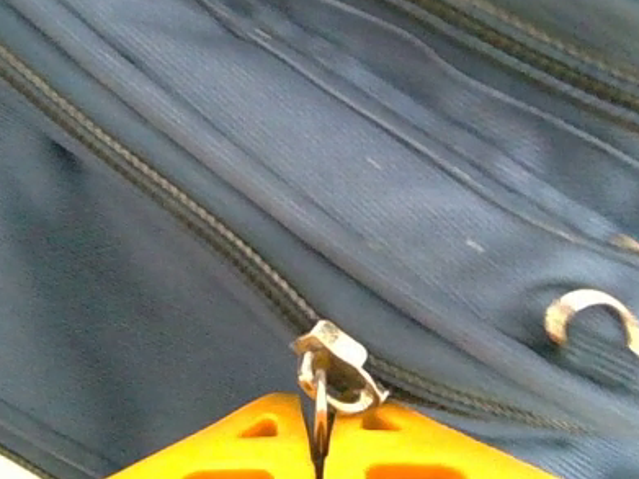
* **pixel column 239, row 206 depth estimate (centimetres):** 9
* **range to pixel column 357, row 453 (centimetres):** 7
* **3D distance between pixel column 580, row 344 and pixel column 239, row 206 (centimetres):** 5
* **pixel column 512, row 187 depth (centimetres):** 9
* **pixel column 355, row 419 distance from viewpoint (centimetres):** 8
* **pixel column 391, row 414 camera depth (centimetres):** 8
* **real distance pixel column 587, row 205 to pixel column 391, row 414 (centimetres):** 4
